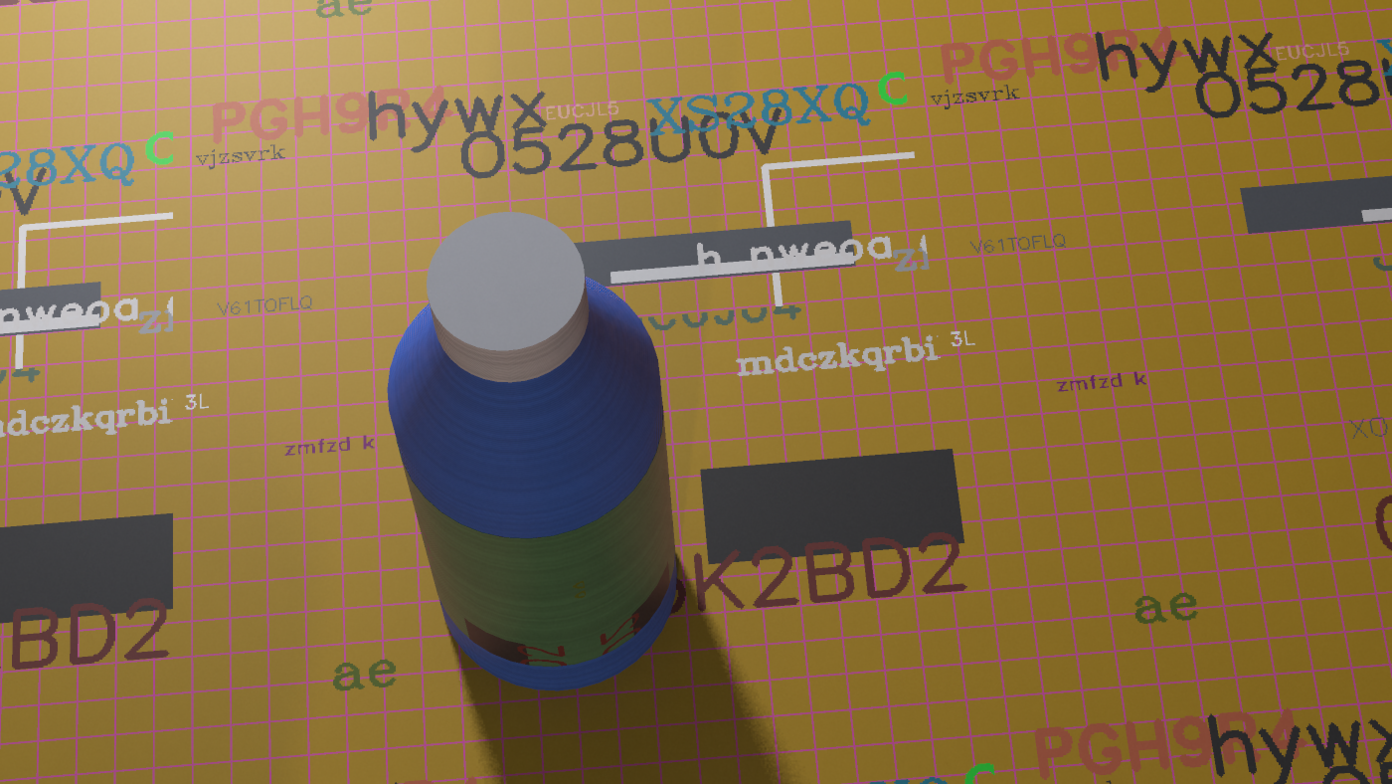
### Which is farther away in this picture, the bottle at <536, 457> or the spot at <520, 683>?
the spot at <520, 683>

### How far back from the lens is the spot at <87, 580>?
Maybe 70.0 centimeters.

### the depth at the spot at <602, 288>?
It's roughly 61.1 centimeters from the lens.

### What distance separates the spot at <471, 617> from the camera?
65.9 centimeters, roughly.

